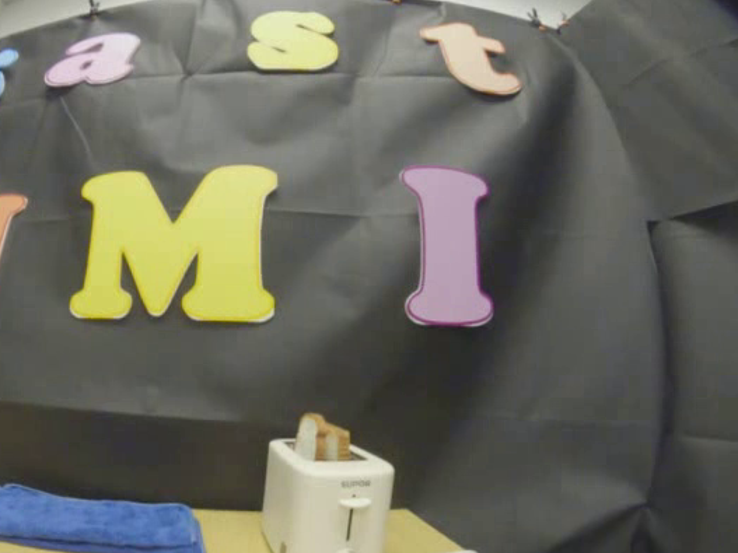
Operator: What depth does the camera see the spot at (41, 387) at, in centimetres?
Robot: 56.9
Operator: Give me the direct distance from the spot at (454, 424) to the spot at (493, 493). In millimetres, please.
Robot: 148
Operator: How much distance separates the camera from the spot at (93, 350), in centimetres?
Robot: 61.6
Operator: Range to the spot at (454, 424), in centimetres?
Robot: 68.4
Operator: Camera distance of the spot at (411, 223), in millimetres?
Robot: 734
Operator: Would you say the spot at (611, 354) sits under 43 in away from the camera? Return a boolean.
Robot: True
